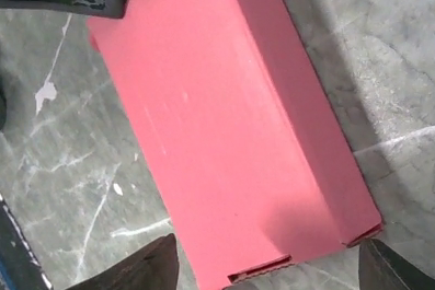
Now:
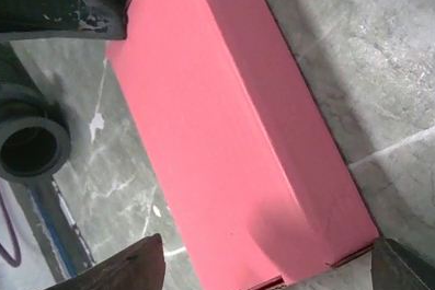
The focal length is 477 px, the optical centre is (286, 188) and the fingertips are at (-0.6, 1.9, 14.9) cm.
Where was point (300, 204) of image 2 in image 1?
[321, 192]
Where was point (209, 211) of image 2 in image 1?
[206, 190]
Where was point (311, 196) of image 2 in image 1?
[329, 185]
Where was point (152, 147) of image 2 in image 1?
[143, 126]
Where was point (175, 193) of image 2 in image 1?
[167, 173]
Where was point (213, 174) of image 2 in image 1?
[215, 154]
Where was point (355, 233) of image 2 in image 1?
[364, 217]
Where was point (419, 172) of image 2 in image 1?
[422, 163]
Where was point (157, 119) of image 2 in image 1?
[151, 100]
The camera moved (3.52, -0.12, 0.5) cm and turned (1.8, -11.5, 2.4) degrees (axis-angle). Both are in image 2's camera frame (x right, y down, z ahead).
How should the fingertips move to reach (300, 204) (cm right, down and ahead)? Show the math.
Match in image 1: (321, 192)
Lens distortion: small
Without the rotation = (321, 192) rotated by (-1.8, 11.5, -2.4) degrees = (421, 204)
Shift in x = 421 - 300 = 121 px
Pixels from centre = 421 - 286 = 135 px
Depth = (focal length × move right - pixels from centre × move ahead) / shift = (477 × 3.52 - 135 × 0.5) / 121 = (1679.04 - 67.5) / 121 = 1611.54 / 121 = 13.3 cm
Right of the camera = (x - centre x) × depth / focal length = (300 - 286) × 13.3 / 477 = 0.4 cm
Down from the camera = (y - centre y) × depth / focal length = (204 - 188) × 13.3 / 477 = 0.4 cm
Offset = (right, down, depth) - fingertips = (0.4, 0.4, 13.3) - (-0.6, 1.9, 14.9) = (1.0, -1.5, -1.6) cm
Would closing now pinch that exact spot? no
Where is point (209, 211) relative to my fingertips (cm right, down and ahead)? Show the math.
Match in image 1: (206, 190)
Lens distortion: small
Without the rotation = (206, 190) rotated by (-1.8, 11.5, -2.4) degrees = (303, 206)
Shift in x = 303 - 209 = 94 px
Pixels from centre = 303 - 286 = 17 px
Depth = (focal length × move right - pixels from centre × move ahead) / shift = (477 × 3.52 - 17 × 0.5) / 94 = (1679.04 - 8.5) / 94 = 1670.54 / 94 = 17.8 cm
Right of the camera = (x - centre x) × depth / focal length = (209 - 286) × 17.8 / 477 = -2.9 cm
Down from the camera = (y - centre y) × depth / focal length = (211 - 188) × 17.8 / 477 = 0.9 cm
Offset = (right, down, depth) - fingertips = (-2.9, 0.9, 17.8) - (-0.6, 1.9, 14.9) = (-2.3, -1.0, 2.9) cm
Would closing now pinch that exact spot? no
